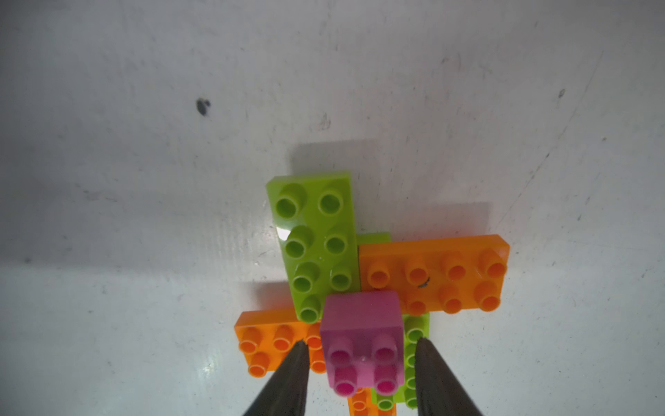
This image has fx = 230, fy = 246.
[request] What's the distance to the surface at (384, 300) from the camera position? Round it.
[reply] 10 centimeters
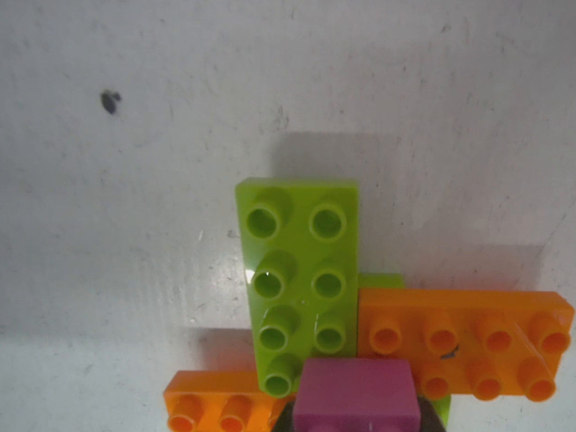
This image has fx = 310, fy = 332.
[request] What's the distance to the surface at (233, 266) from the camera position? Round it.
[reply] 11 centimeters
